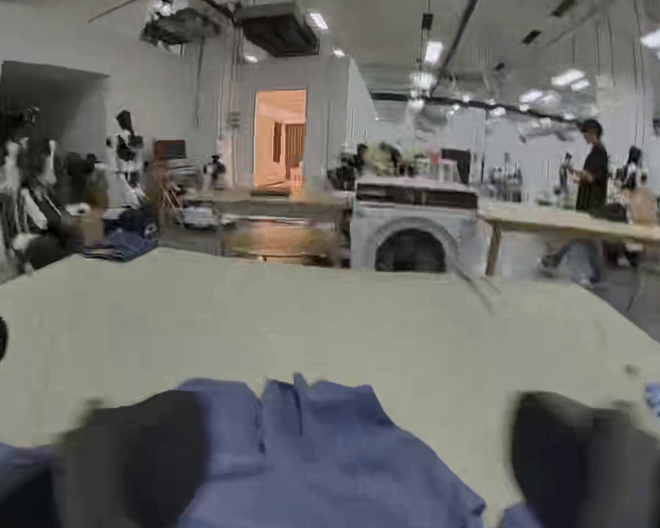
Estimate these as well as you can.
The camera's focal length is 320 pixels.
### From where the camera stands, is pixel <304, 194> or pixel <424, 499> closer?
Pixel <424, 499>

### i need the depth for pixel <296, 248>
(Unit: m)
1.87 metres

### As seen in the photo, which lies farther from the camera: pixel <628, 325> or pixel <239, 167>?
Pixel <239, 167>

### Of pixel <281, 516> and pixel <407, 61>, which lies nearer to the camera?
Pixel <281, 516>

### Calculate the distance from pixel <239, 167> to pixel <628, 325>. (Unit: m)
6.82 metres

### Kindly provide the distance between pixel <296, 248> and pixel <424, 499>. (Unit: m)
1.64 metres

